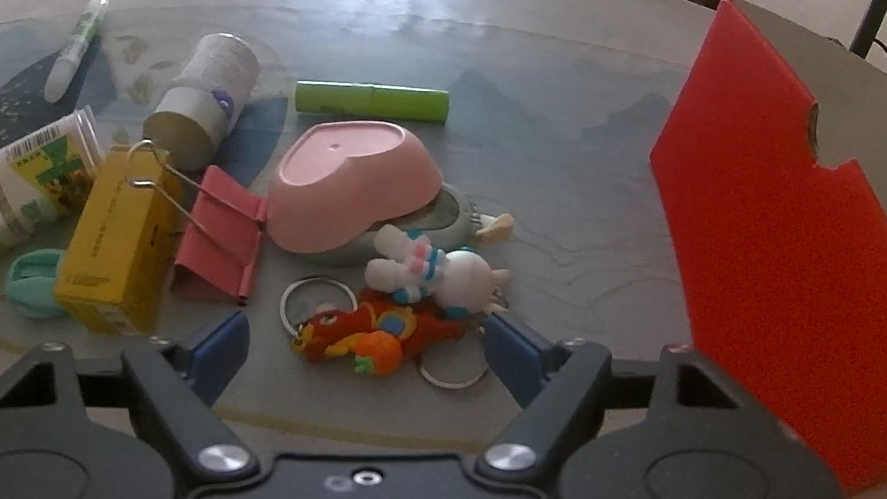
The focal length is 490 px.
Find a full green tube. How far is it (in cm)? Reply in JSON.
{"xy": [372, 101], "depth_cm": 23.9}
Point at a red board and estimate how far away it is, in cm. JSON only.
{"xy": [771, 255], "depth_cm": 12.3}
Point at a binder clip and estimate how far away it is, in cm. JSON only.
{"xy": [220, 232], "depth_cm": 17.6}
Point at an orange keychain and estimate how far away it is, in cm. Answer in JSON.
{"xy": [372, 331], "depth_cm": 15.6}
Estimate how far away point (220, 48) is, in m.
0.23
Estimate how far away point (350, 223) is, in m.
0.18
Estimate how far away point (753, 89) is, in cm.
14.0
